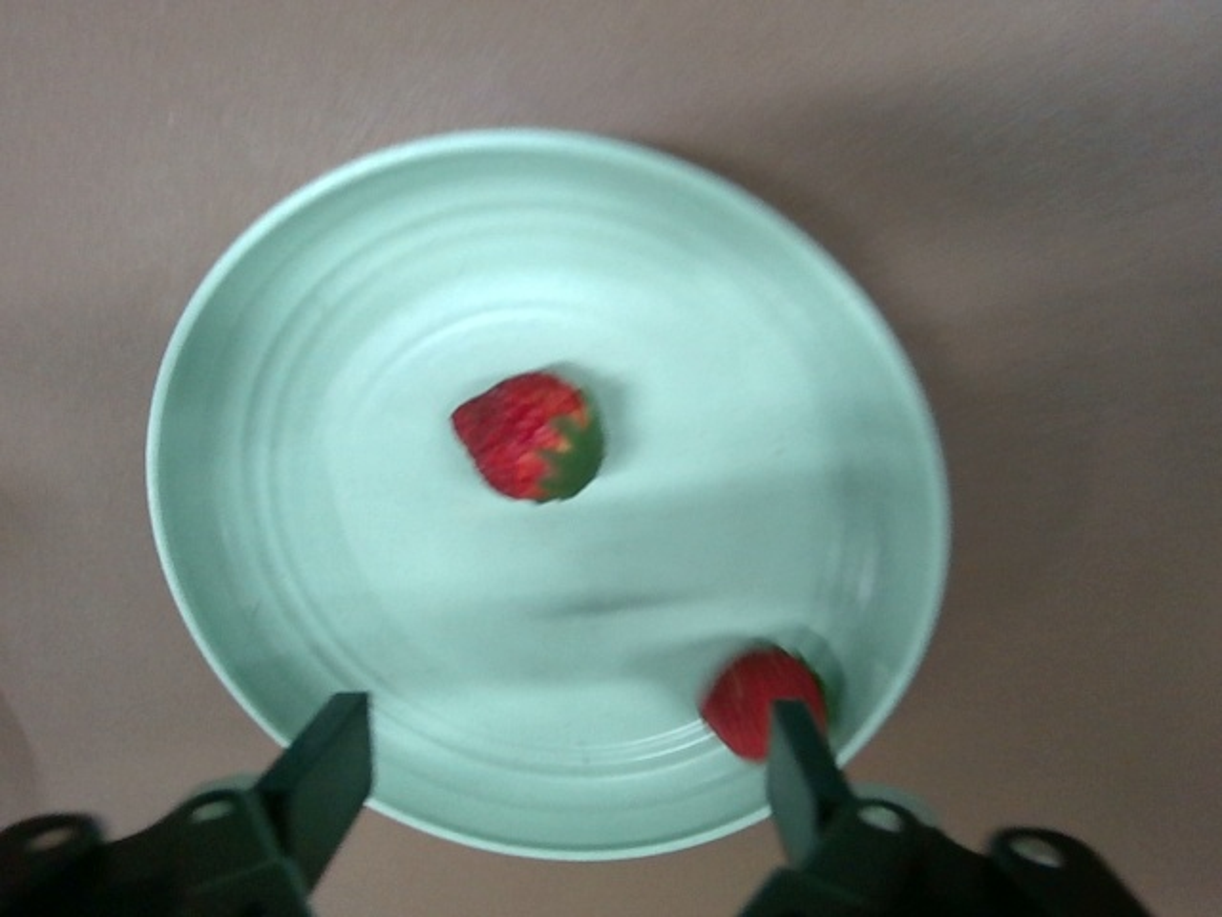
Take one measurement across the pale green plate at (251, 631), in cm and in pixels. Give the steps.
Physical span ≈ 19.6 cm
Edge pixels: (217, 263), (881, 723)
Apparent span = √((881 - 217)² + (723 - 263)²) = 808 px
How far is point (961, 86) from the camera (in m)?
0.161
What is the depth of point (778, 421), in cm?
18.7
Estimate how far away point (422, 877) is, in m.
0.270
